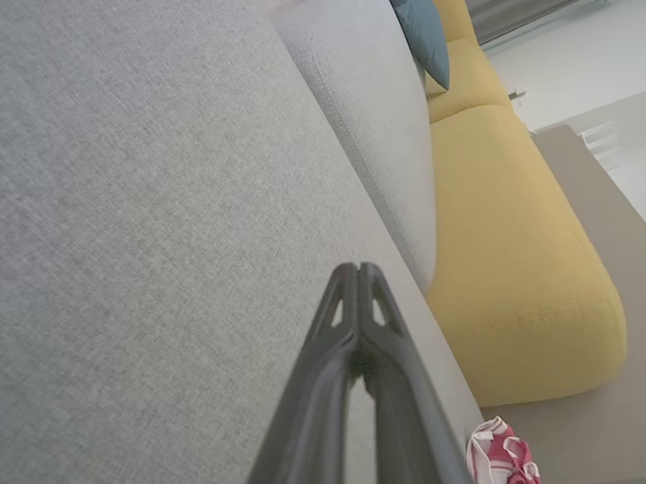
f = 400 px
<question>Depth to pixel (580, 37), please.</question>
<answer>2392 millimeters</answer>
<question>If I'm looking through this camera, how far away is pixel (35, 210)?</question>
<answer>142 millimeters</answer>
<question>Need to know how much deeper pixel (228, 473) is than pixel (49, 165).</question>
<answer>30 millimeters</answer>
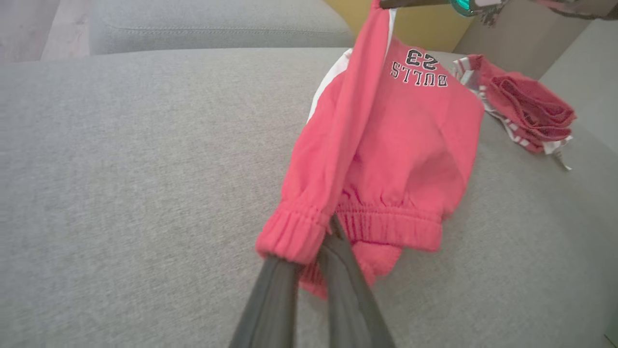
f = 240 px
<question>Depth to pixel (80, 133), please.</question>
<answer>169 millimeters</answer>
<question>If I'm looking through this camera, how far away is pixel (523, 328)?</question>
<answer>162 millimeters</answer>
<question>Need to know how much deeper pixel (217, 19) is than pixel (390, 296).</question>
<answer>283 millimeters</answer>
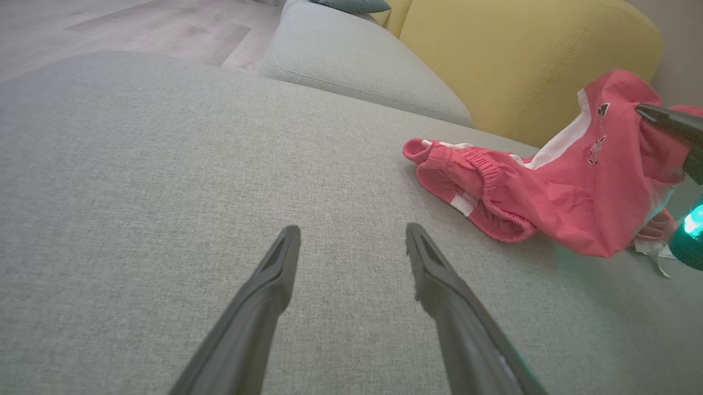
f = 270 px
<question>Depth to pixel (70, 285), please.</question>
<answer>133 millimeters</answer>
<question>If I'm looking through this camera, how far away is pixel (532, 72)?</question>
<answer>614 millimeters</answer>
<question>Need to know how much deeper pixel (90, 102) is than pixel (206, 273).</question>
<answer>81 millimeters</answer>
